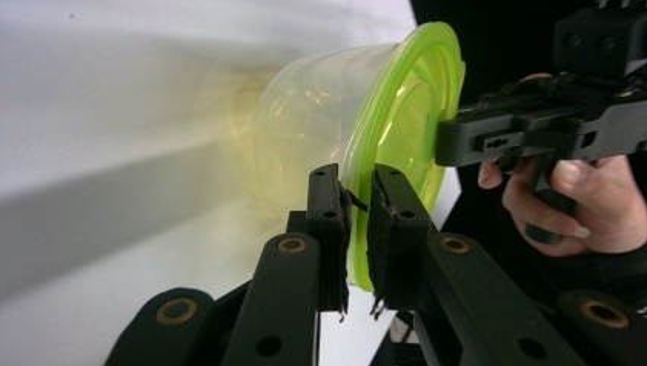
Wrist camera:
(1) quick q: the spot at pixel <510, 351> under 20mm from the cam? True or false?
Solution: False
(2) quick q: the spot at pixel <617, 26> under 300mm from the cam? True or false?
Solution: True
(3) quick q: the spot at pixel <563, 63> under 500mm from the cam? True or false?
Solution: True
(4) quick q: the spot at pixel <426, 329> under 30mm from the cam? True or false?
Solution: False
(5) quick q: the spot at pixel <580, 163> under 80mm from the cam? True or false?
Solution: False
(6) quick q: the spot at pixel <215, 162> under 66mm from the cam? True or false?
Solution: False
